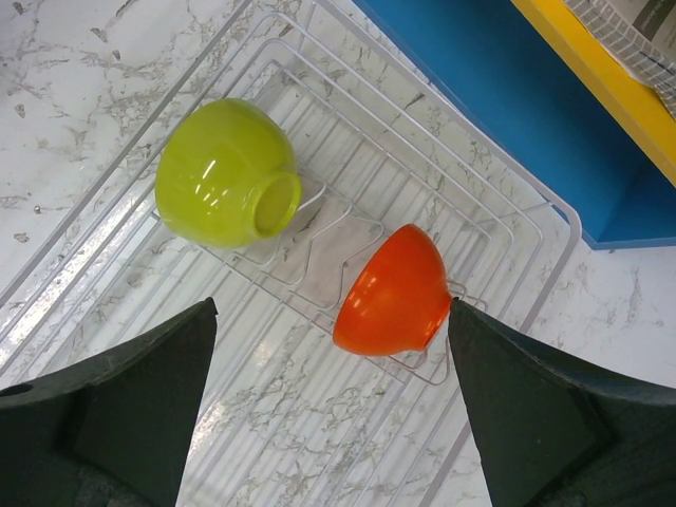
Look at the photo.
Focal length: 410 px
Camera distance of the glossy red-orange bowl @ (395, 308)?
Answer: 0.282 meters
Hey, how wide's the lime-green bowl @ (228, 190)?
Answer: 0.096 meters
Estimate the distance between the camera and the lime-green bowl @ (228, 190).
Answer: 0.262 meters
